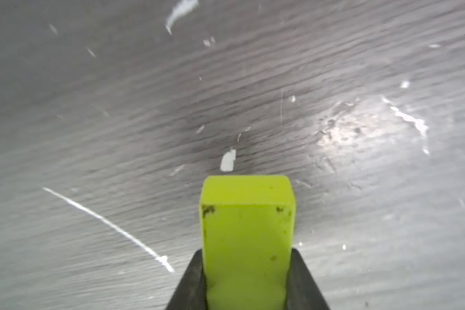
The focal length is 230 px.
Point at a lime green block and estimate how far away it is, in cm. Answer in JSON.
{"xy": [246, 204], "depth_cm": 6.9}
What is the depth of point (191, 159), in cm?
10.7
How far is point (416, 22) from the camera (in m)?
0.084
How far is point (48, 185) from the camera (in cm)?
11.7
